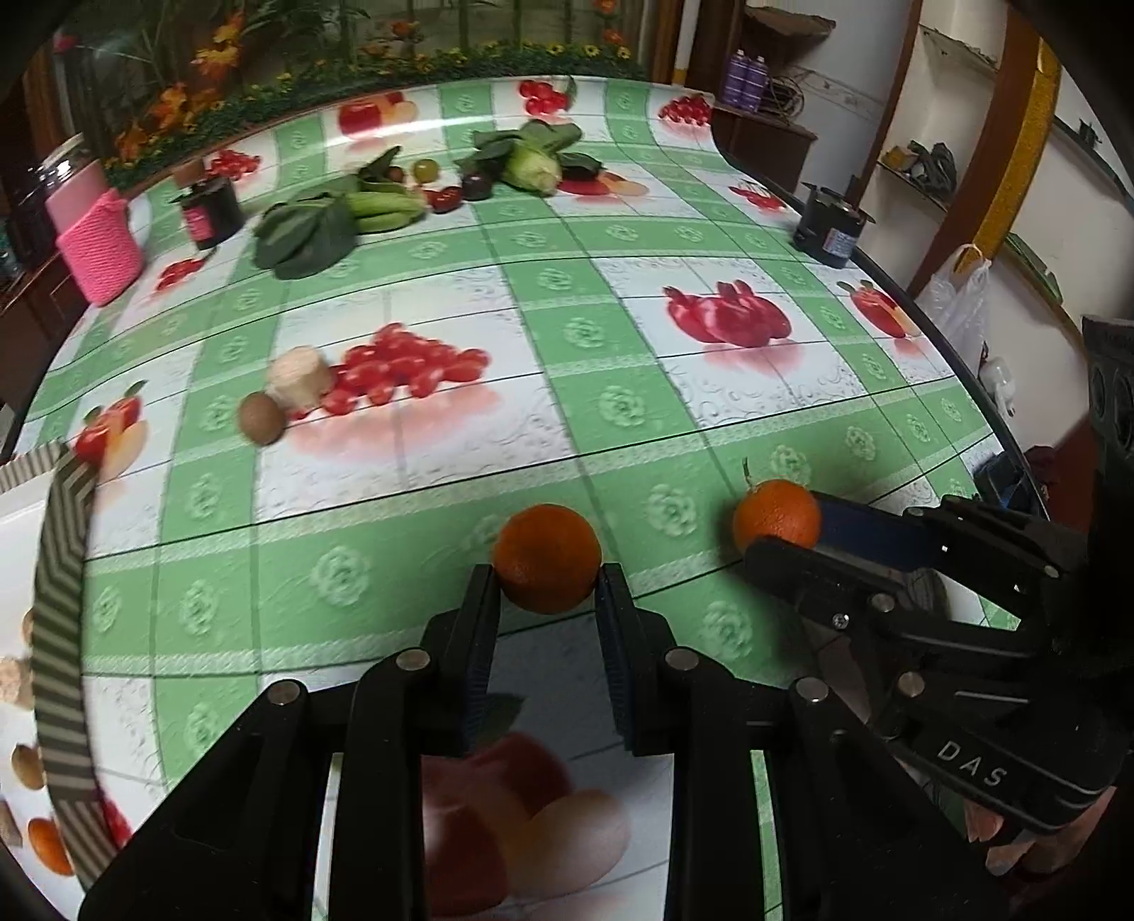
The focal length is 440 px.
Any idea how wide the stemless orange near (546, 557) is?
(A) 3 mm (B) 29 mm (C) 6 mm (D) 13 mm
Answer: B
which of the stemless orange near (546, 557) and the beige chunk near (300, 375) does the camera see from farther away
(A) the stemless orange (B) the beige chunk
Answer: B
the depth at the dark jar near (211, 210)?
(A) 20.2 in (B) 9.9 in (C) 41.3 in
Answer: B
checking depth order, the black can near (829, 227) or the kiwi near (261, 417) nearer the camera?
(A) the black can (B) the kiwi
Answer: B
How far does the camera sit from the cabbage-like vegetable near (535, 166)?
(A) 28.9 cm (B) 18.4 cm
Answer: A
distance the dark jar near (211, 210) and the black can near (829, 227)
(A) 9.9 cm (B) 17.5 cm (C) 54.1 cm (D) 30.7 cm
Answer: C
